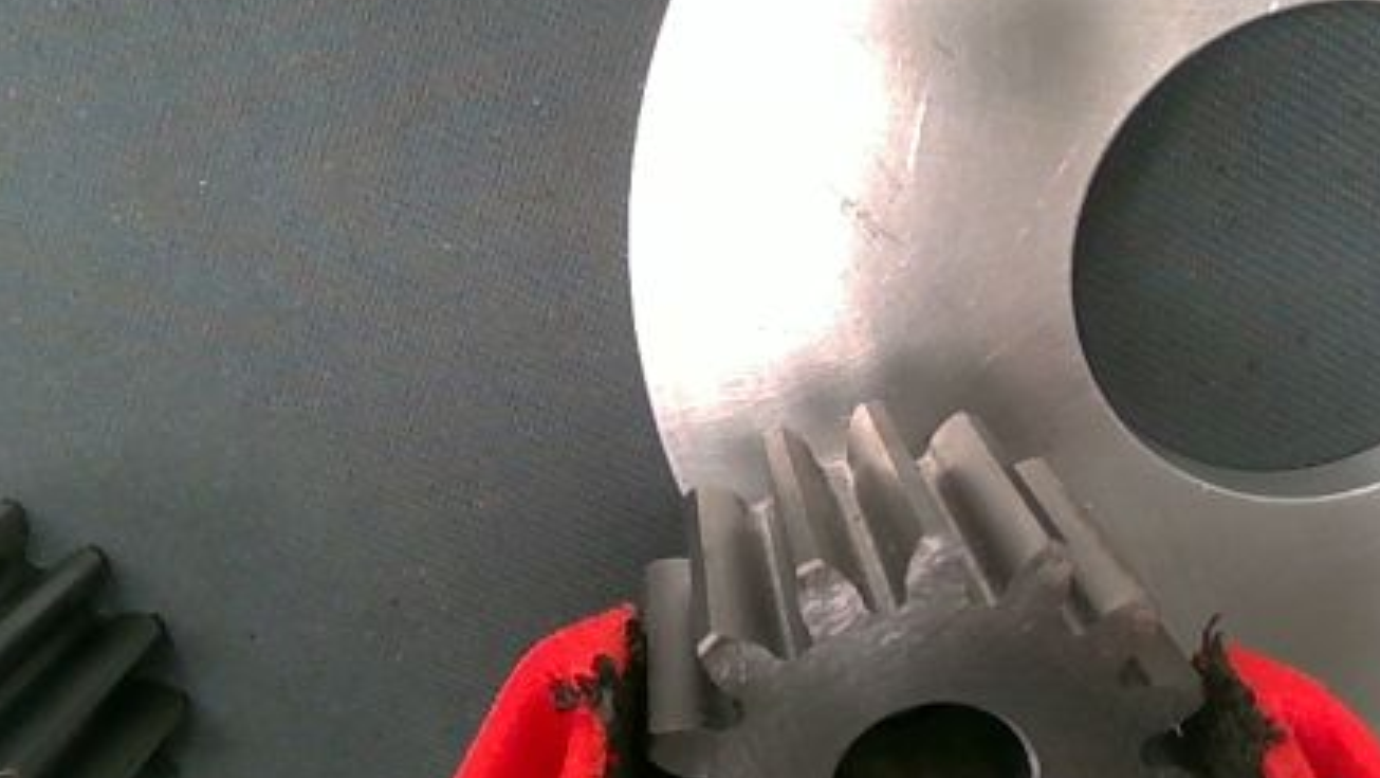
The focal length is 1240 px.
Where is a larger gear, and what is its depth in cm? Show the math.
Position in the image: (915, 674)
Opposite edges: (651, 714), (1196, 698)
Span in the image = √((1196 − 651)² + (714 − 698)²) = 545 px
Physical span ≈ 3.8 cm
Distance = focal length × physical span / span in the image = 1240 × 3.8 / 545 = 8.6 cm
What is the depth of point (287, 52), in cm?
12.3
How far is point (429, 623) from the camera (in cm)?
14.2
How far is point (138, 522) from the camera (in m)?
0.137
